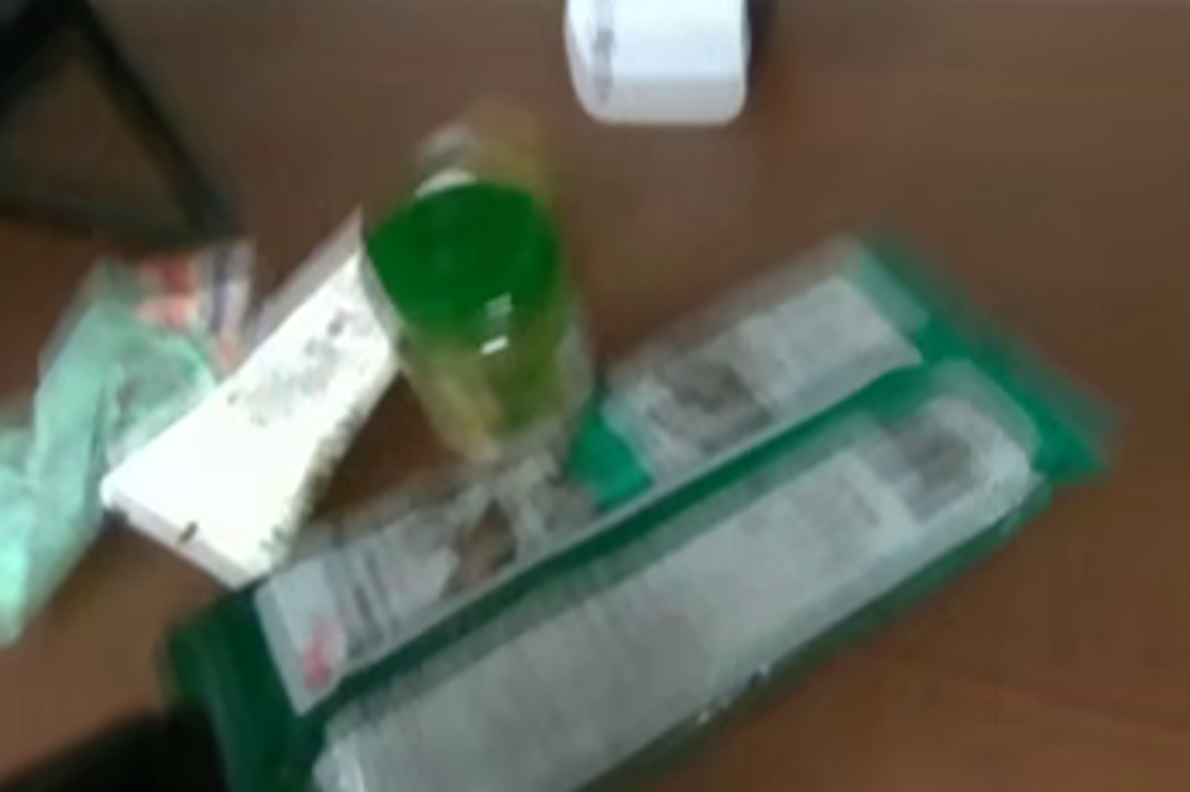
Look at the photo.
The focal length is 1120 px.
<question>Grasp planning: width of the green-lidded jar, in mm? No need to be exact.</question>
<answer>Roughly 59 mm.</answer>
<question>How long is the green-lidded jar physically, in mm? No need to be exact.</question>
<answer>Roughly 96 mm.</answer>
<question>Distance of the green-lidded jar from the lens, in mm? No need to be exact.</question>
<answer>Roughly 372 mm.</answer>
